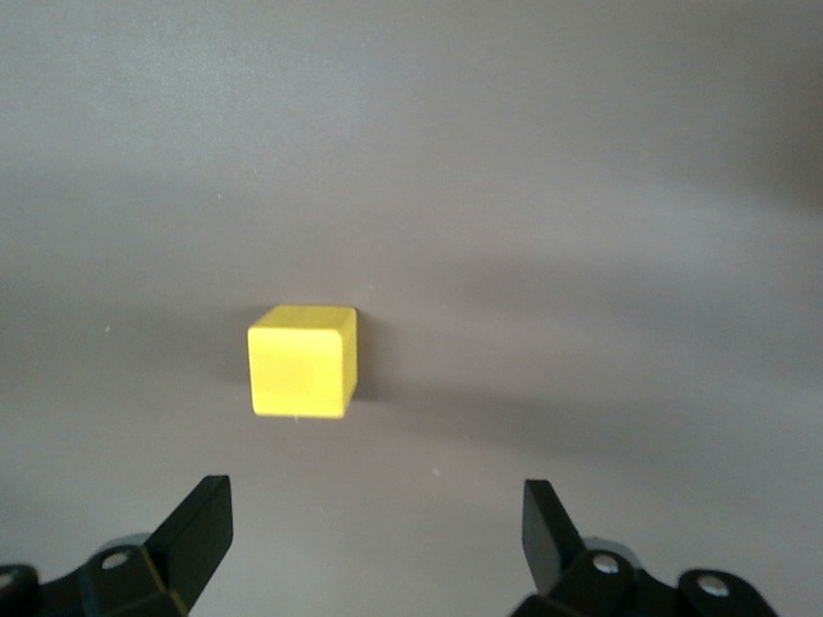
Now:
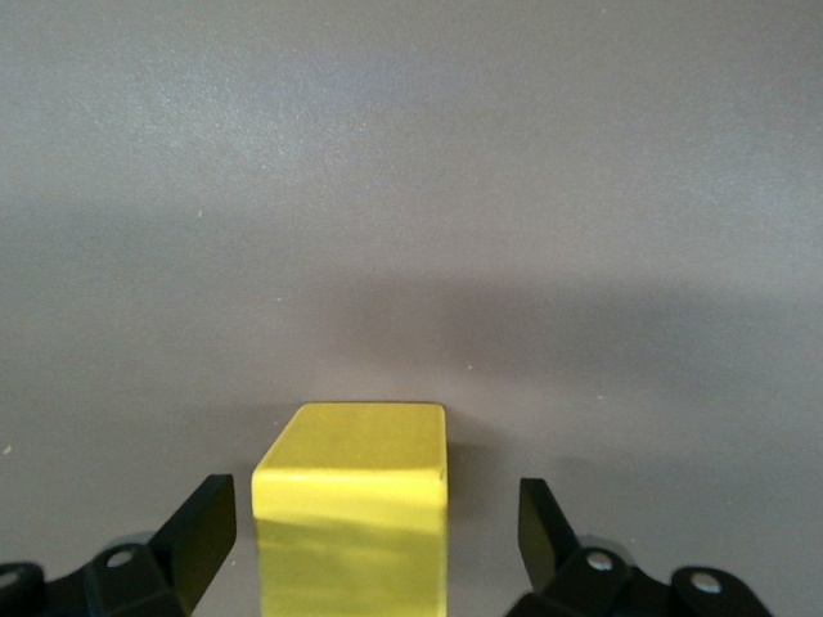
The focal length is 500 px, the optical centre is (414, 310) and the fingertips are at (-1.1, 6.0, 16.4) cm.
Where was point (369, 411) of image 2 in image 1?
[312, 308]
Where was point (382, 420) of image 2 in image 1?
[318, 312]
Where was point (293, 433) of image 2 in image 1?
[270, 315]
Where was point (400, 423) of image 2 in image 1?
[327, 313]
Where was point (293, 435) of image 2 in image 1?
[270, 316]
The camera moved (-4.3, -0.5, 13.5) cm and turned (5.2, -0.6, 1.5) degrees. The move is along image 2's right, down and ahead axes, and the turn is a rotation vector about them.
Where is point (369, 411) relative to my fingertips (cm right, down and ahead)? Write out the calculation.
Match in image 1: (312, 308)
Lens distortion: small
With the camera's turn undone = (312, 308) rotated by (-5.2, 0.6, -1.5) degrees = (318, 356)
Disparity in y = 356 − 411 = -55 px
Pixels from centre = 356 − 310 = 46 px
Depth = (focal length × move down − pixels from centre × move ahead) ÷ disparity = (500 × (-0.5) − 46 × 13.5) ÷ (-55) = (-250 − 621) ÷ (-55) = -871 ÷ (-55) = 15.8 cm
Right of the camera = (x − centre x) × depth ÷ focal length = (369 − 414) × 15.8 ÷ 500 = -1.4 cm
Down from the camera = (y − centre y) × depth ÷ focal length = (411 − 310) × 15.8 ÷ 500 = 3.2 cm
From the fingertips = (right, down, depth) − fingertips = (-1.4, 3.2, 15.8) − (-1.1, 6.0, 16.4) = (-0.3, -2.8, -0.6) cm
Would closing now pinch that exact spot? no
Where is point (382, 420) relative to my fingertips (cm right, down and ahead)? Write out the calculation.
Match in image 1: (318, 312)
Lens distortion: small
With the camera's turn undone = (318, 312) rotated by (-5.2, 0.6, -1.5) degrees = (324, 360)
Disparity in y = 360 − 420 = -60 px
Pixels from centre = 360 − 310 = 50 px
Depth = (focal length × move down − pixels from centre × move ahead) ÷ disparity = (500 × (-0.5) − 50 × 13.5) ÷ (-60) = (-250 − 675) ÷ (-60) = -925 ÷ (-60) = 15.4 cm
Right of the camera = (x − centre x) × depth ÷ focal length = (382 − 414) × 15.4 ÷ 500 = -1.0 cm
Down from the camera = (y − centre y) × depth ÷ focal length = (420 − 310) × 15.4 ÷ 500 = 3.4 cm
From the fingertips = (right, down, depth) − fingertips = (-1.0, 3.4, 15.4) − (-1.1, 6.0, 16.4) = (0.1, -2.6, -1.0) cm
Would closing now pinch that exact spot? no
